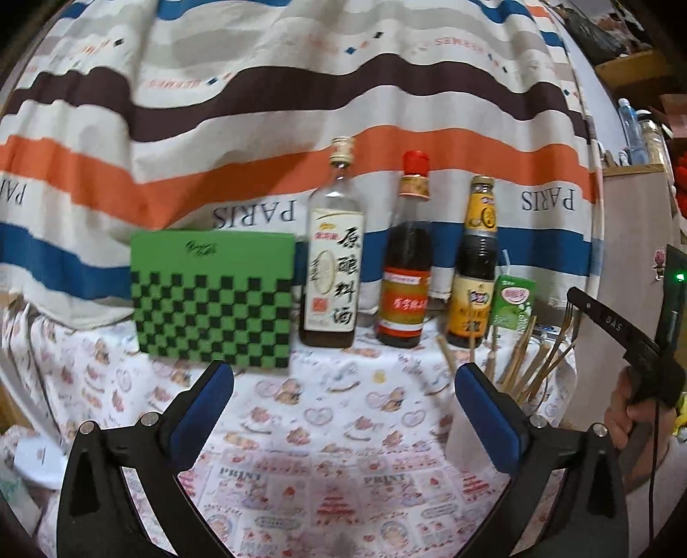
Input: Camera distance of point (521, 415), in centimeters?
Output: Approx. 6.4 cm.
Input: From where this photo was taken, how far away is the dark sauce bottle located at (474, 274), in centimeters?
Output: Approx. 32.4 cm.
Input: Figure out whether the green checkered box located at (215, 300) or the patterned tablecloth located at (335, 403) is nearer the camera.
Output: The green checkered box.
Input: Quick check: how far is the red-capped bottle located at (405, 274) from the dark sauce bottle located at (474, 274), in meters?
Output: Approx. 0.101 m.
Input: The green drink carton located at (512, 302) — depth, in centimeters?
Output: Approx. 34.7 cm.
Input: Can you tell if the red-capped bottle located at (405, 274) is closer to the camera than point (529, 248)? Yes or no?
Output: Yes.
